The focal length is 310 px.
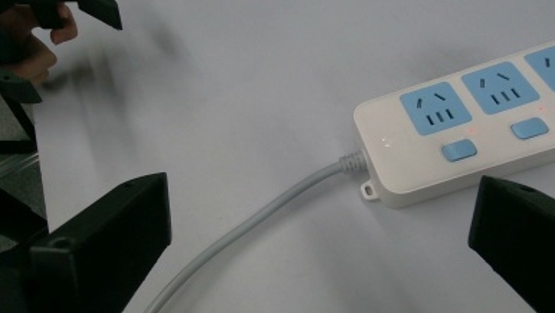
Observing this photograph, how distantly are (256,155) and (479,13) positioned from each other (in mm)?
223

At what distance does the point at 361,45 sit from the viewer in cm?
27.3

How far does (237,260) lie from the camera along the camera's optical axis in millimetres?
210

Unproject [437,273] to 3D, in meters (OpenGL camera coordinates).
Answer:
(0.093, -0.068, -0.177)

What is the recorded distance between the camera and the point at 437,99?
0.198m

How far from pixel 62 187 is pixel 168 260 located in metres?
0.136

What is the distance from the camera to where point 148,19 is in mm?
370

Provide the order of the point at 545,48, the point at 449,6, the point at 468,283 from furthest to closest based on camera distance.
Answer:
the point at 449,6, the point at 545,48, the point at 468,283

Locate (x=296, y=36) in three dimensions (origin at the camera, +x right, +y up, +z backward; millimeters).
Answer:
(19, 114, -298)

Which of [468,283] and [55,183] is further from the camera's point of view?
[55,183]

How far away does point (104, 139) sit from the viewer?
0.295 meters

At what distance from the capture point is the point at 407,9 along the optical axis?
0.918 ft

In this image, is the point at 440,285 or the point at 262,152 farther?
the point at 262,152

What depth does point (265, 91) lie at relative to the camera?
0.275 m

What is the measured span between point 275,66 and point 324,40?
0.168ft

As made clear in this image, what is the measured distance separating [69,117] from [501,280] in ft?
1.266

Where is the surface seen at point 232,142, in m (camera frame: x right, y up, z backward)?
(-0.037, 0.011, -0.257)

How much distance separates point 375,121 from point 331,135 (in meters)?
0.043

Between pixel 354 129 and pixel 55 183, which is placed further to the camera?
pixel 55 183

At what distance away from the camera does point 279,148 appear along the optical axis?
0.244m

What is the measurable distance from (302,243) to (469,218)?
0.104m

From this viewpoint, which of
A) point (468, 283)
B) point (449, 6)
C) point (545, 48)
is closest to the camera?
point (468, 283)

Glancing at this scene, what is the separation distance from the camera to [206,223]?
0.752 ft
